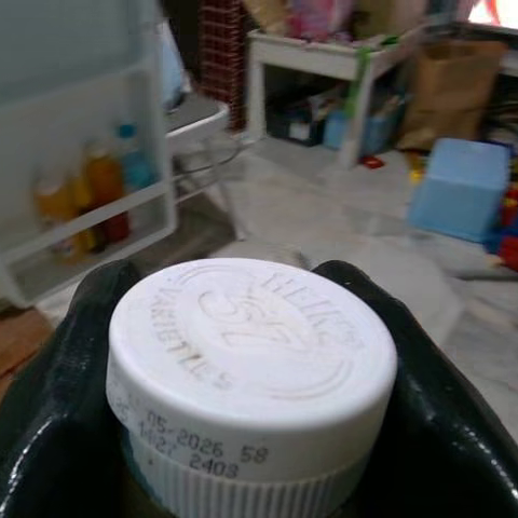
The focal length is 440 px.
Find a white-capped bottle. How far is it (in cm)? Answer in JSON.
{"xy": [251, 373], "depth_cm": 5.6}
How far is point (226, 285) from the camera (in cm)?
6.9
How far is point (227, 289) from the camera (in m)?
0.068
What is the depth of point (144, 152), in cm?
84.4
